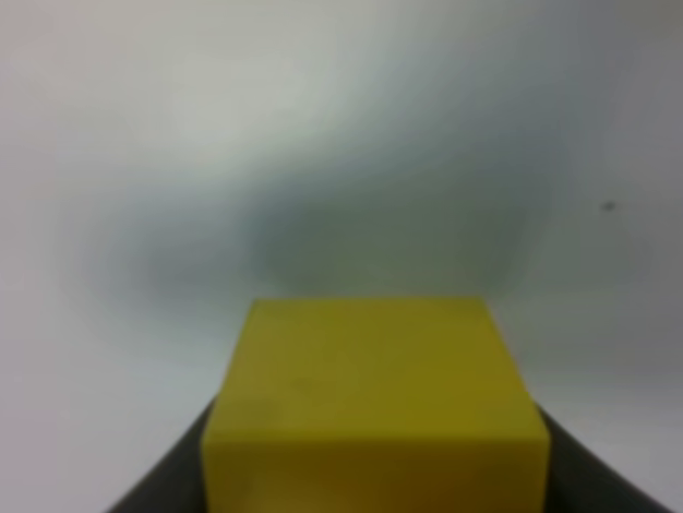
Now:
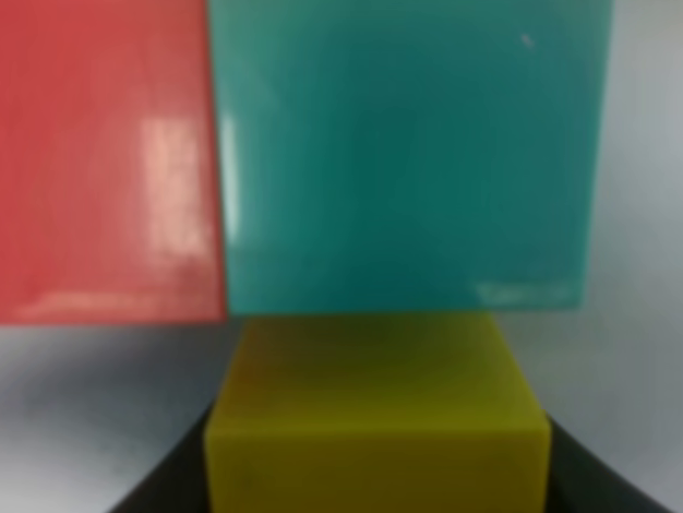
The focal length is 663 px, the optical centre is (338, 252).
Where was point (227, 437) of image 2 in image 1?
moved
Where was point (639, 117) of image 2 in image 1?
out of view
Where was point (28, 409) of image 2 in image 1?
out of view
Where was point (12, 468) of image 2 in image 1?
out of view
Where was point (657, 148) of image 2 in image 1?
out of view
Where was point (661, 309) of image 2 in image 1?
out of view
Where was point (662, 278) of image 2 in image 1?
out of view
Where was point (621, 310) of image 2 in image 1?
out of view
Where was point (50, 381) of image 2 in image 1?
out of view
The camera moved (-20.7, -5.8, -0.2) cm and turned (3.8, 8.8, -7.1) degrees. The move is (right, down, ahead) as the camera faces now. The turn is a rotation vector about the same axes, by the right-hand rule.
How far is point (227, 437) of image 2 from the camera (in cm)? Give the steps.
Same point in image 1: it moved, so can't triangulate
Estimated depth ~ 8.1 cm
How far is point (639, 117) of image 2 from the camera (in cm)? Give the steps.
Same point in image 1: out of view, so can't triangulate
Estimated depth ~ 10.3 cm
